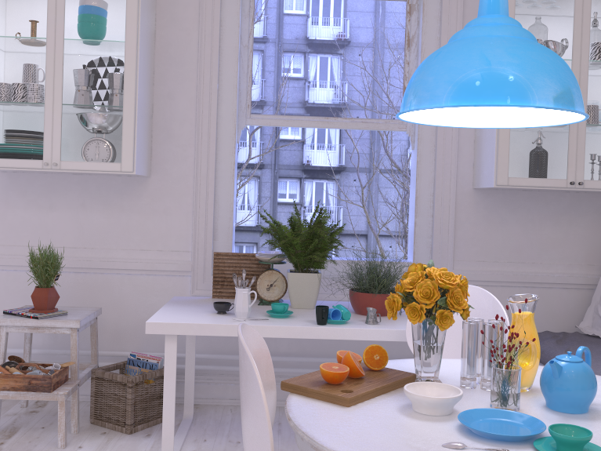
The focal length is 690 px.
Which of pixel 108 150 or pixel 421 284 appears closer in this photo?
pixel 421 284

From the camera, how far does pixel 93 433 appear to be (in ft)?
10.9

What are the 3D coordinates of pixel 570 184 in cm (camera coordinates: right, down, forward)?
(136, -21, 349)

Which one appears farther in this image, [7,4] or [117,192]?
[117,192]

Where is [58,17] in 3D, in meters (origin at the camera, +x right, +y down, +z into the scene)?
(-1.19, -1.02, 3.40)

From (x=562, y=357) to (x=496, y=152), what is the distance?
1865 millimetres

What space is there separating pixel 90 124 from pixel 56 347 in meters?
1.29

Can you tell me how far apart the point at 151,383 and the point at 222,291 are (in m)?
0.57

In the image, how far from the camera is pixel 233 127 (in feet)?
12.7

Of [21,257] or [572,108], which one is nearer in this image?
[572,108]

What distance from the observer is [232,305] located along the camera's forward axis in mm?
3355

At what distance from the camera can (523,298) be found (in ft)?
6.56

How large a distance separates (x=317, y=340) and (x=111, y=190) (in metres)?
1.41

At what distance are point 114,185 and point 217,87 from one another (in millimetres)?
784

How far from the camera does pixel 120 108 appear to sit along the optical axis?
11.3 feet

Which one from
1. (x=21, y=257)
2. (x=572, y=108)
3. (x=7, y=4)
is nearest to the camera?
(x=572, y=108)

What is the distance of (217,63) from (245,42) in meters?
0.24

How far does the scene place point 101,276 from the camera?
3.86 meters

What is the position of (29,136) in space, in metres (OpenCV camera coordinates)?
(-1.34, -0.44, 3.42)

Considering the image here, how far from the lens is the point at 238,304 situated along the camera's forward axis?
3.00 metres

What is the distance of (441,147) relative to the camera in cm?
387

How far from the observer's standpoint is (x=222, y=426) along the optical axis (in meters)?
3.48

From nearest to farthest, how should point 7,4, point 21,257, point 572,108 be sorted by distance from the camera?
1. point 572,108
2. point 7,4
3. point 21,257
